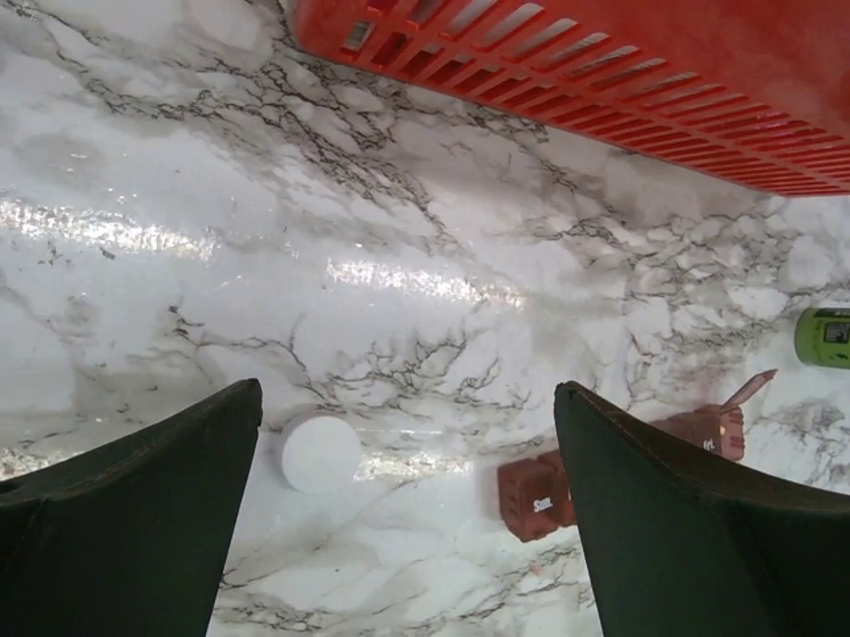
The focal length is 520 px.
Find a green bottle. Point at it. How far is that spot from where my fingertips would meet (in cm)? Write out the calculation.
Where the fingertips would meet: at (406, 390), depth ≈ 14.9 cm
Green bottle: at (821, 337), depth ≈ 41.3 cm
Ahead = object depth − fingertip depth = 41.3 − 14.9 = 26.4 cm
Right of the fingertips ≈ 32.2 cm
Down from the fingertips ≈ -0.8 cm
Total distance = √(ahead² + right² + down²) = √(26.4² + 32.2² + (-0.8)²) = 41.6 cm
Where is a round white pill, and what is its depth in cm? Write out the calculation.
Location: (320, 454)
Edges: (280, 455), (360, 455)
Apparent size = 360 − 280 = 80 px
Actual size ≈ 3.9 cm
Distance = focal length × actual size ÷ apparent size = 520 × 3.9 ÷ 80 = 25.4 cm
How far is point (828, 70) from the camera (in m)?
0.19
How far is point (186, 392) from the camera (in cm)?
22.8
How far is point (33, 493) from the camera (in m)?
0.07
